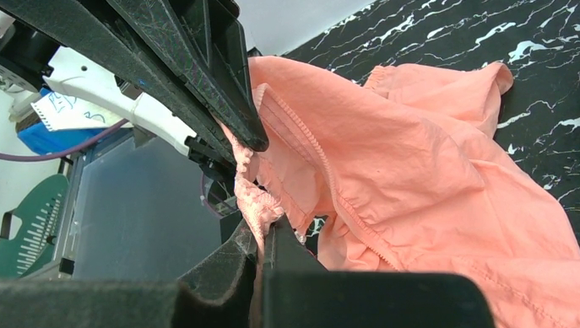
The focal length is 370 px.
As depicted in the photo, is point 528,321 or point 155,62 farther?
point 528,321

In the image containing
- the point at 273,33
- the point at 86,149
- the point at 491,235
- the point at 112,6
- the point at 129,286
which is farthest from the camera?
the point at 86,149

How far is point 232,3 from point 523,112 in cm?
39.6

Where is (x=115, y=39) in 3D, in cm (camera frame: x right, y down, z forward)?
(-6.3, -4.5, 13.1)

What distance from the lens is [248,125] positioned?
137mm

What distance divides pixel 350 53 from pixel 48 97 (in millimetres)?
618

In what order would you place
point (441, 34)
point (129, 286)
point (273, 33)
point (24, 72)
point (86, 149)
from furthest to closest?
point (86, 149), point (273, 33), point (441, 34), point (24, 72), point (129, 286)

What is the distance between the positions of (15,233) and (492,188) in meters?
1.387

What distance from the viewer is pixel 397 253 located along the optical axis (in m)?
0.376

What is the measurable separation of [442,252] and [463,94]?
20.3 cm

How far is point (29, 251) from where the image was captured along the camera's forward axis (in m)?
1.167

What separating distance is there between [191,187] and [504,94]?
20.03 inches

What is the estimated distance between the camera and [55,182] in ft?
3.817

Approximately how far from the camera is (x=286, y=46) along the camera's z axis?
2.440 ft

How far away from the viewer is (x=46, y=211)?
4.013 feet

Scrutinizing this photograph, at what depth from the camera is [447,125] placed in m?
0.426

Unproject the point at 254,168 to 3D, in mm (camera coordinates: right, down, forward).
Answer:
(-14, 2, 141)

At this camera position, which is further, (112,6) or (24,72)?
(24,72)

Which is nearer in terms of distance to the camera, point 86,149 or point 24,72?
point 24,72

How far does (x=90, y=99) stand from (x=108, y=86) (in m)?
0.034

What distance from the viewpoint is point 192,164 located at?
695 millimetres

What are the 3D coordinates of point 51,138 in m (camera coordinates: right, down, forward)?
(-0.545, -0.058, 0.825)

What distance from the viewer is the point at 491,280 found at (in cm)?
31.1
